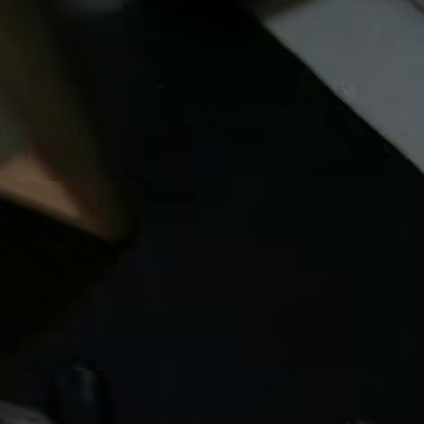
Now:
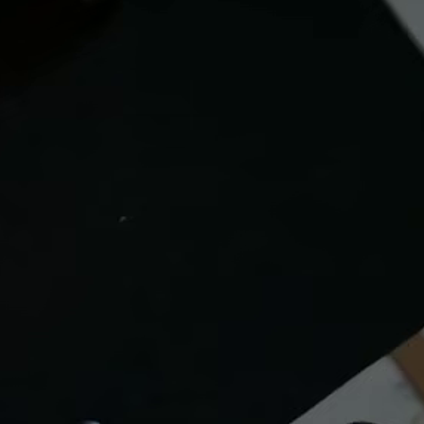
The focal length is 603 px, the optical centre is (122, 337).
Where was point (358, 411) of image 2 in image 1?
out of view
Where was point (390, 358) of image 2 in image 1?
out of view
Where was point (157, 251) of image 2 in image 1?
out of view
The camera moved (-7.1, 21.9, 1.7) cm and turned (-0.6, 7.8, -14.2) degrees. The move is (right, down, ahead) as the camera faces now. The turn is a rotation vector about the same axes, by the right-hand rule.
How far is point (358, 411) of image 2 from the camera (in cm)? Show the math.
In image 1: out of view, so can't triangulate
Estimated depth ~ 68.0 cm
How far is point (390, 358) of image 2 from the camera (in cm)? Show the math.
In image 1: out of view, so can't triangulate
Estimated depth ~ 68.0 cm
